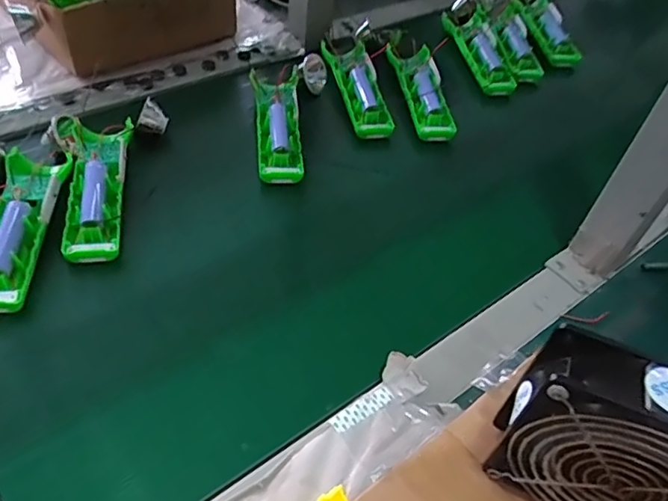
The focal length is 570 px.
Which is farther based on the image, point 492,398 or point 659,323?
point 659,323

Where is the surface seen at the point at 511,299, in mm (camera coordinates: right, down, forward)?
(146, 40, 473)

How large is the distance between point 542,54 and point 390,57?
0.867ft

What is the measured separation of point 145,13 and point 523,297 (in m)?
0.493

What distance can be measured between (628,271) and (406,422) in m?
0.266

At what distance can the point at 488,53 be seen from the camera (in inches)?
29.77

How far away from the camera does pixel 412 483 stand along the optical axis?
0.361 metres

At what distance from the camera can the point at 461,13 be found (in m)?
0.850

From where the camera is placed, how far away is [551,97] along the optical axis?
31.19 inches

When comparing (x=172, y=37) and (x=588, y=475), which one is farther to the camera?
(x=172, y=37)

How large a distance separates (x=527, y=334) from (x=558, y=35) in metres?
0.578

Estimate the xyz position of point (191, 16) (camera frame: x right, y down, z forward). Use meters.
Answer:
(-0.167, -0.275, 0.674)

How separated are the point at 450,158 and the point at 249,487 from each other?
42.9 cm

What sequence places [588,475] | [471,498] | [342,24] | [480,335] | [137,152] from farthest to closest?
[342,24]
[137,152]
[480,335]
[471,498]
[588,475]

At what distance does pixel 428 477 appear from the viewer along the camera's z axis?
1.191 ft

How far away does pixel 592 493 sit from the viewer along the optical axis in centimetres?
32.2

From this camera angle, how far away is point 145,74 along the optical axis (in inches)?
25.41

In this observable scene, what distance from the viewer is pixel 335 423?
1.280ft

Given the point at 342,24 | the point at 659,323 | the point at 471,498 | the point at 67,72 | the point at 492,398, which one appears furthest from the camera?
the point at 342,24

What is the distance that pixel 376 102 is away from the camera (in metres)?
0.644

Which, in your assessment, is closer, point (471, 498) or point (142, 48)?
point (471, 498)

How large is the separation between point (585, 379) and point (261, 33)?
61.6 cm

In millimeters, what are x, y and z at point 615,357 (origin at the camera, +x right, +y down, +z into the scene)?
(148, 56, 301)
